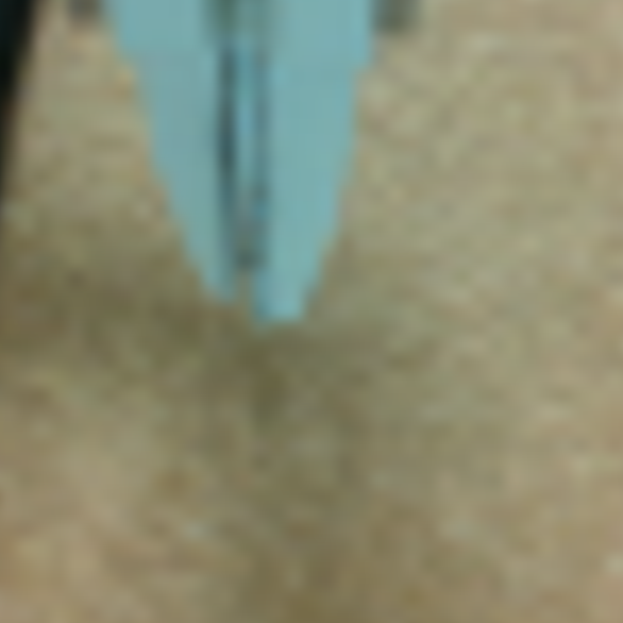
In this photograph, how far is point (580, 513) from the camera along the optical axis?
32.8 centimetres

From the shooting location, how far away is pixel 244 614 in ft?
1.039

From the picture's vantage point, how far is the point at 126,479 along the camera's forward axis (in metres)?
0.336

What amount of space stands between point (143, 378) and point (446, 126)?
0.092m

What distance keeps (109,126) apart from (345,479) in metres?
0.109

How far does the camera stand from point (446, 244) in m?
0.369

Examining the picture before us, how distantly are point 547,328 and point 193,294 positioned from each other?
0.072 metres

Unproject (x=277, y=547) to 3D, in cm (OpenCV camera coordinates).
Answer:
(-0.6, 4.3, 32.5)

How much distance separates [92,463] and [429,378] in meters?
0.067

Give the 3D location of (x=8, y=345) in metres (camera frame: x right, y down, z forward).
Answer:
(-0.061, 0.007, 0.357)

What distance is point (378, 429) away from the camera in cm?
34.1

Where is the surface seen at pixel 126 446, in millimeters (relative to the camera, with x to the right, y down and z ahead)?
(-36, 26, 341)

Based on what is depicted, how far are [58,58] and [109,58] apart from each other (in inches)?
0.47

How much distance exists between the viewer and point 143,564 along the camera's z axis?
1.064ft

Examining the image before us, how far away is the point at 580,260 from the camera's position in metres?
0.365

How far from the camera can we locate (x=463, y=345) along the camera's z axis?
353 mm

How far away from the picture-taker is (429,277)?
364 millimetres

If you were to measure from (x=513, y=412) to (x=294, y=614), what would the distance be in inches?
2.35
